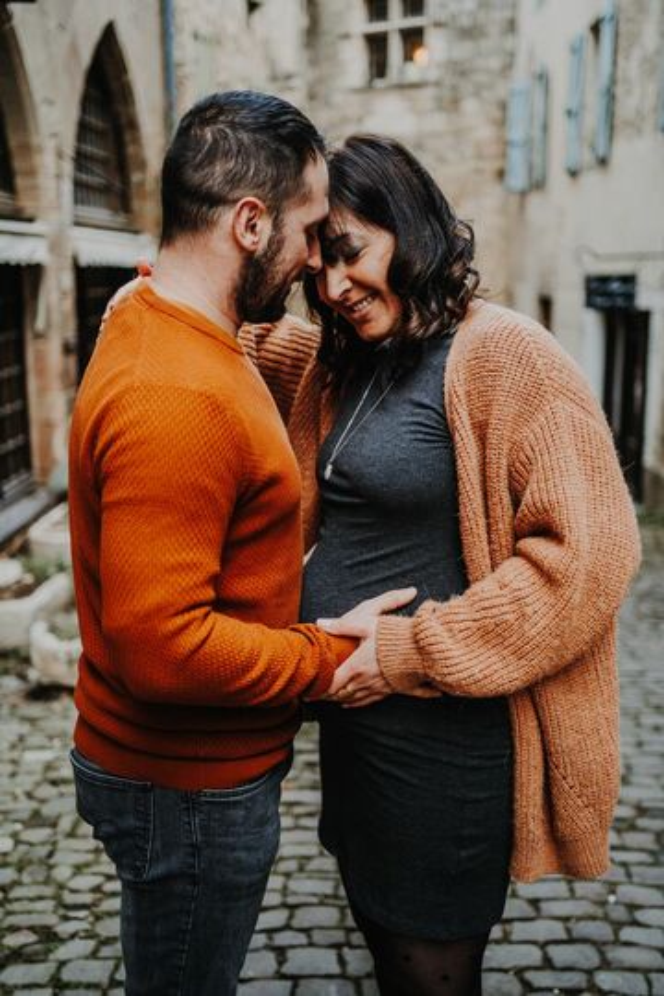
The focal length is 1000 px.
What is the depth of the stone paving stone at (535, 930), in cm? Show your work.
Endpoints: (511, 931), (565, 931)
Actual span ≈ 17.4 cm
Span in pixels = 565 - 511 = 54 px
Distance from the camera = focal length * actual span / span in pixels = 1000 * 17.4 / 54 = 322.2 cm
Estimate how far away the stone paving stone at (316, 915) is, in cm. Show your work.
Endpoints: (292, 918), (340, 916)
Actual span ≈ 15.6 cm
Span in pixels = sqrt((340 - 292)^2 + (918 - 916)^2) = 48 px
Distance from the camera = focal length * actual span / span in pixels = 1000 * 15.6 / 48 = 325.0 cm
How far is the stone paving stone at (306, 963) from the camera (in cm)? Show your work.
Endpoints: (282, 966), (339, 966)
Actual span ≈ 17.1 cm
Span in pixels = 339 - 282 = 57 px
Distance from the camera = focal length * actual span / span in pixels = 1000 * 17.1 / 57 = 300.0 cm
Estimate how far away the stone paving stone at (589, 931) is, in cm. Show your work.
Endpoints: (569, 929), (613, 932)
Actual span ≈ 14.1 cm
Span in pixels = sqrt((613 - 569)^2 + (932 - 929)^2) = 44 px
Distance from the camera = focal length * actual span / span in pixels = 1000 * 14.1 / 44 = 320.5 cm
